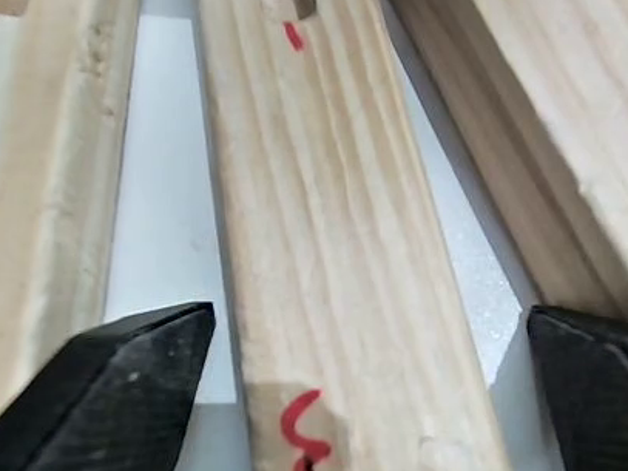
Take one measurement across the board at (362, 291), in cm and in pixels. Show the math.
Physical size ≈ 4.0 cm
Endpoints: (235, 310), (453, 278)
Size in pixels = sqrt((453 - 235)^2 + (310 - 278)^2) = 220 px
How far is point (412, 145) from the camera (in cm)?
9.7
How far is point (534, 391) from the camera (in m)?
0.098
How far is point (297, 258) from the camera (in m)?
0.087
